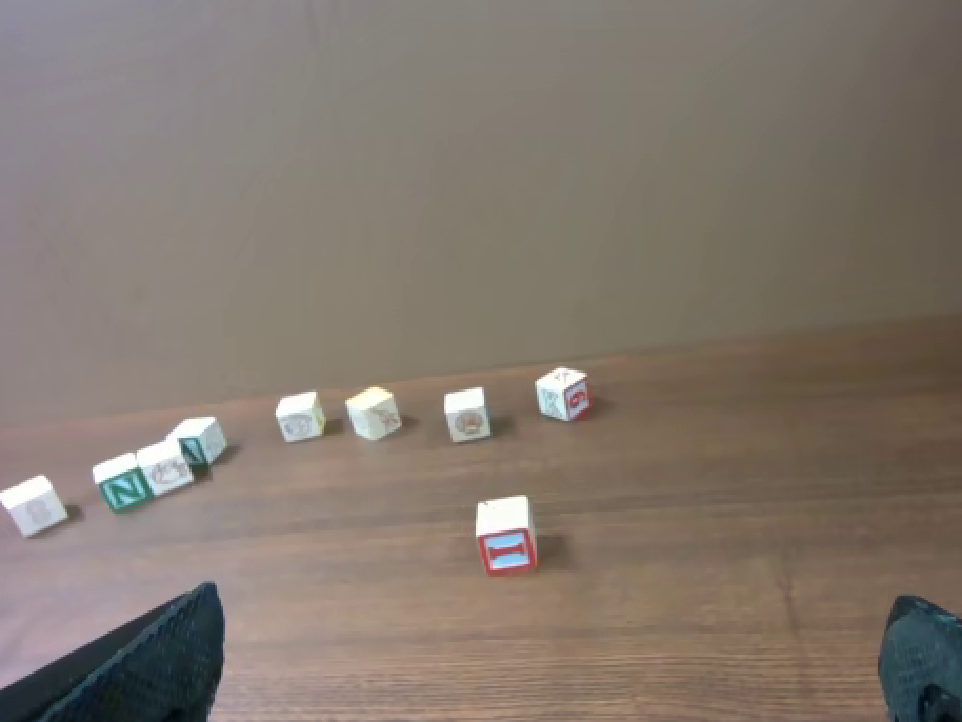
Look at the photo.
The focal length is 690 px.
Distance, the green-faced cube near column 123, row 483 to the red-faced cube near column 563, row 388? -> Approx. 33.9 cm
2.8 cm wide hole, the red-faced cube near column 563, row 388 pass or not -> No
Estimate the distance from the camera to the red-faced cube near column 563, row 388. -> Approx. 51.8 cm
